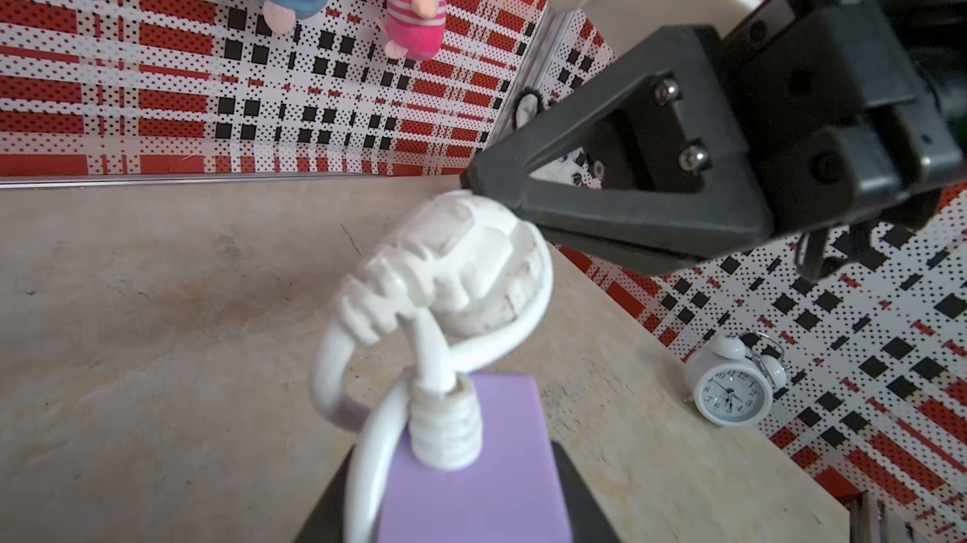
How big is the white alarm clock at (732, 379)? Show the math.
Actual size: about 9.3 cm
Edges: (706, 417), (752, 351)
Size in pixels = sqrt((752 - 706)^2 + (417 - 351)^2) = 80 px
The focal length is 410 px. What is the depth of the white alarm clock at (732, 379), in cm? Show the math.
Distance = focal length * actual size / size in pixels = 410 * 9.3 / 80 = 47.7 cm
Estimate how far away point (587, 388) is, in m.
0.471
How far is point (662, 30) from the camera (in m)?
0.128
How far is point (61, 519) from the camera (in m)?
0.222
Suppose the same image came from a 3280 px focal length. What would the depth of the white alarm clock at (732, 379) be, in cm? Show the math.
Distance = focal length * actual size / size in pixels = 3280 * 9.3 / 80 = 381.3 cm
